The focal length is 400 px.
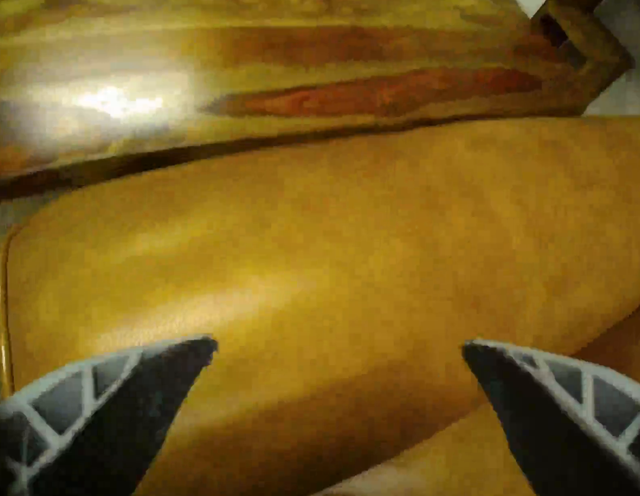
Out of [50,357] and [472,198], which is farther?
[472,198]

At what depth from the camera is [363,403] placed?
9.33 inches

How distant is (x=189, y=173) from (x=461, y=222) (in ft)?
0.65

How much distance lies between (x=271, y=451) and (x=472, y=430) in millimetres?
254

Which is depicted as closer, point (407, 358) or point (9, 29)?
point (407, 358)

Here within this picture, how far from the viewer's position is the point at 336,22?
0.64 meters

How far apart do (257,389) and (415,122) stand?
0.51m

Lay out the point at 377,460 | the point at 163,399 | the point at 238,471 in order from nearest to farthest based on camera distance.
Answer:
the point at 163,399 → the point at 238,471 → the point at 377,460

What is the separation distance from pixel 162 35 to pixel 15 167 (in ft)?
0.90

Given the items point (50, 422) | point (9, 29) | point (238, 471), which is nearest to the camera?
point (50, 422)

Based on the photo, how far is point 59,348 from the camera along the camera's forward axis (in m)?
0.19

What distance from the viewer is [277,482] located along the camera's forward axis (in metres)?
0.23

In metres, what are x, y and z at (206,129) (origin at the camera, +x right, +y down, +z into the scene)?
(-0.146, -0.152, 0.494)

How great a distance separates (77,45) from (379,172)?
1.578 ft

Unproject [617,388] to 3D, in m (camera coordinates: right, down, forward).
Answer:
(0.058, 0.028, 0.069)

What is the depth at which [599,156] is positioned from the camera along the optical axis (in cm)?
37.3

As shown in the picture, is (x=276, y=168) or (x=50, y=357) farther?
(x=276, y=168)

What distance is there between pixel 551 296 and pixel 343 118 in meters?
0.38

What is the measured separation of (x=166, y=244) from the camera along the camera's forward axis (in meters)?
0.22

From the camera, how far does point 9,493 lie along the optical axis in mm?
49

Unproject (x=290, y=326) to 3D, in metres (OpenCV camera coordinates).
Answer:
(-0.017, 0.044, 0.223)

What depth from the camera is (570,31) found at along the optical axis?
3.763ft

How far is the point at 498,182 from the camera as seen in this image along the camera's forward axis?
0.31 metres
